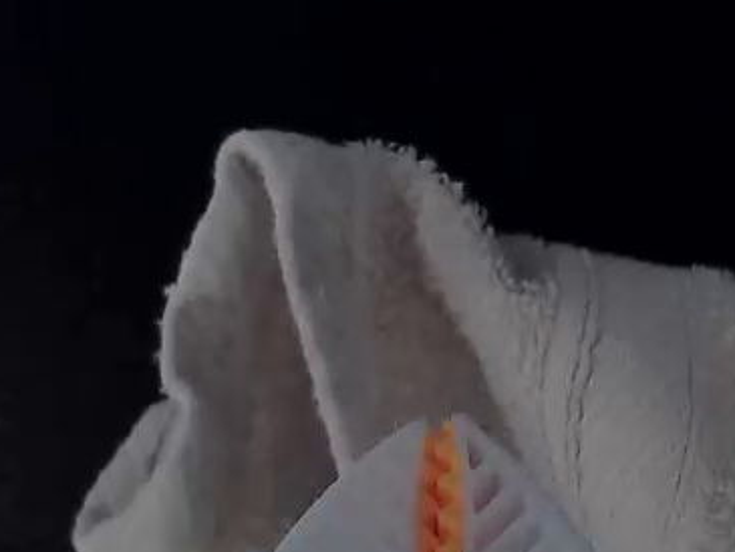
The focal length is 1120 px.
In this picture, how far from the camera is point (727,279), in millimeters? 200 millimeters
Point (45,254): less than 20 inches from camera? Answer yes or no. yes
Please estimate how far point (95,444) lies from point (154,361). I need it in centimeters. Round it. 3 centimeters
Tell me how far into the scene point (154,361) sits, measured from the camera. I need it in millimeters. 281 millimeters
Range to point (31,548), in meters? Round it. 0.29 meters
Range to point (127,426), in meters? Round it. 0.28 meters
